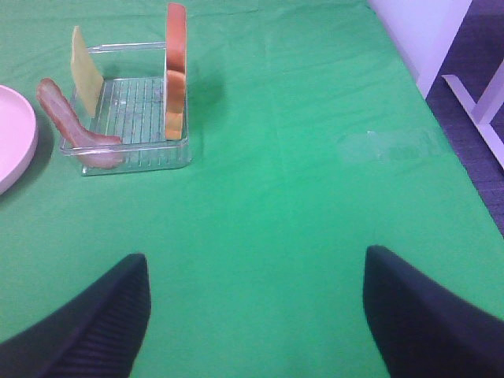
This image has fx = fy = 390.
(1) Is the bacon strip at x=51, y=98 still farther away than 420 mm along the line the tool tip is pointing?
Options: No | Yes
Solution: No
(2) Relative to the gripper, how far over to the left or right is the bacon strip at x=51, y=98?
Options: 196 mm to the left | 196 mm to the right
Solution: 196 mm to the left
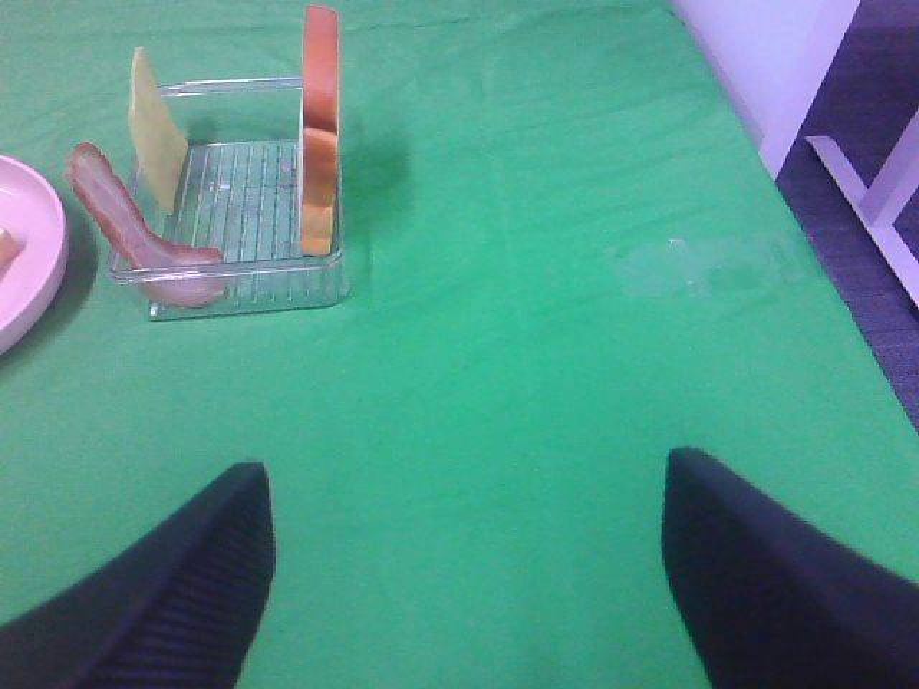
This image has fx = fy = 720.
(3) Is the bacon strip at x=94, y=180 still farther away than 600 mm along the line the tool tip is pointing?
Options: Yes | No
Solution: No
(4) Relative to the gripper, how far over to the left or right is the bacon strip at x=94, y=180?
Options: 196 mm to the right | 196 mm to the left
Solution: 196 mm to the left
